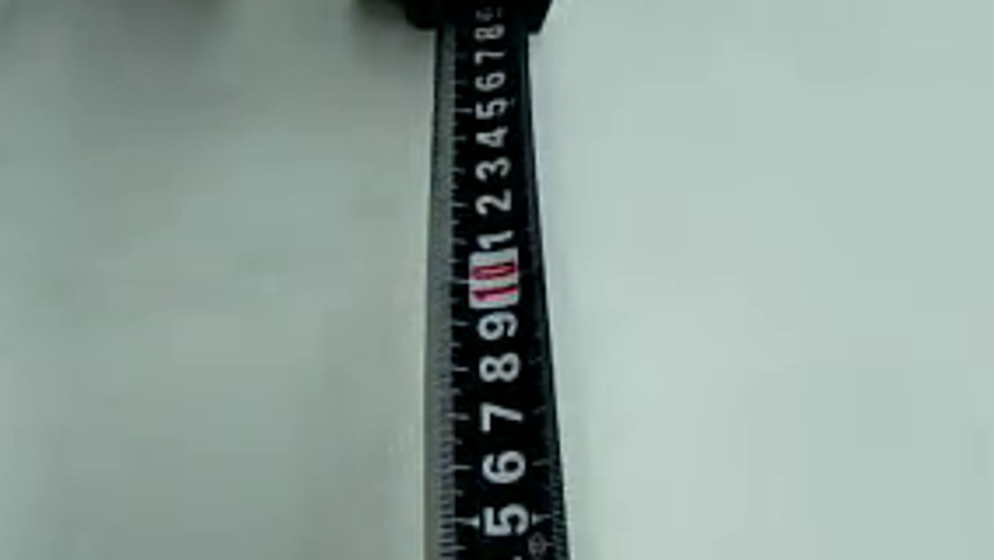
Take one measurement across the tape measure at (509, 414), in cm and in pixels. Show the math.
True size ≈ 2.2 cm
Opposite edges: (435, 417), (554, 413)
Apparent size = √((554 - 435)² + (417 - 413)²) = 119 px
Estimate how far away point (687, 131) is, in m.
0.19
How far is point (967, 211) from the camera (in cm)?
18.8
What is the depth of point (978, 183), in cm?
19.3
